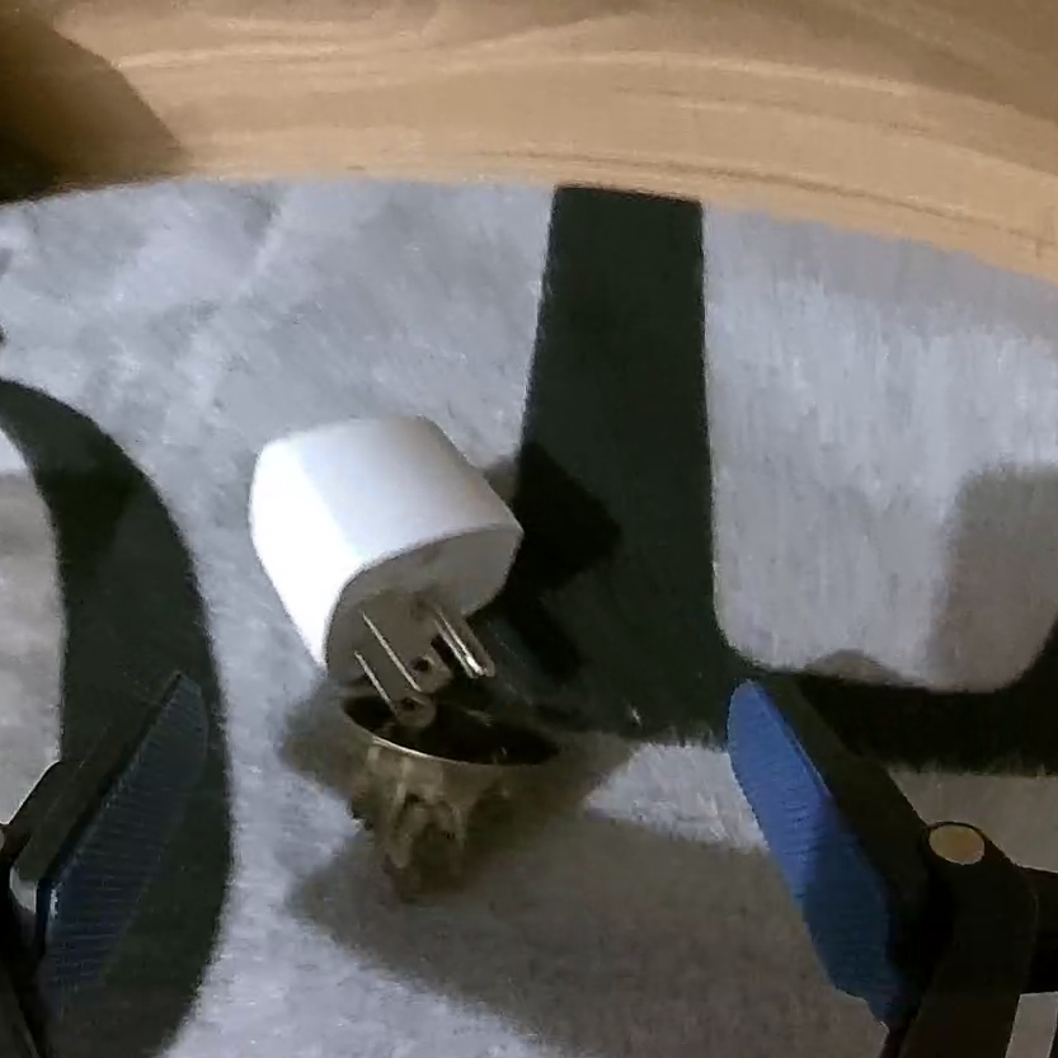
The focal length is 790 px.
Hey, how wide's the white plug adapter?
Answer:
3.8 centimeters
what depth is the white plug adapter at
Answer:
11.3 centimeters
